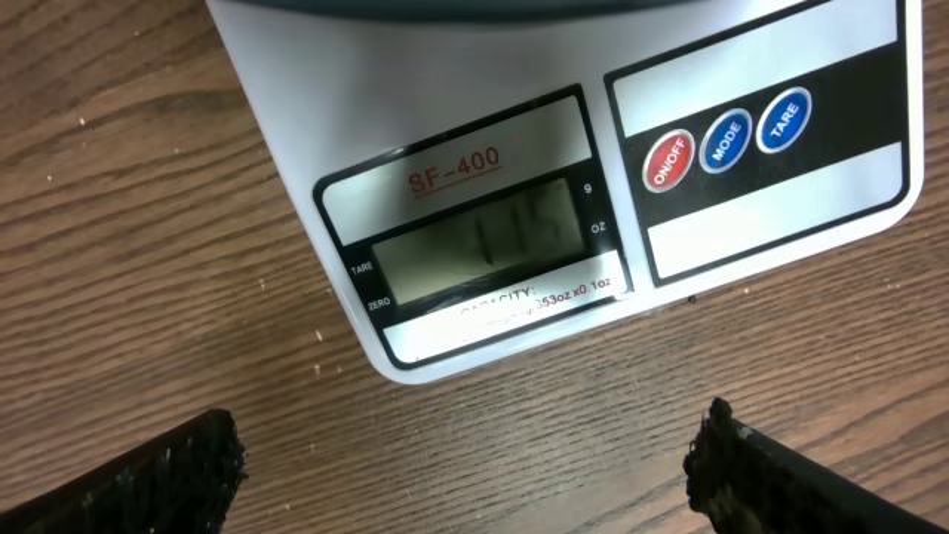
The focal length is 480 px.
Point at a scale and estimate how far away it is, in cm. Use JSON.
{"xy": [549, 172], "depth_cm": 11.6}
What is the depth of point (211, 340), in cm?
14.6
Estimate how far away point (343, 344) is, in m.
0.147
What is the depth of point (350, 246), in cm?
12.1
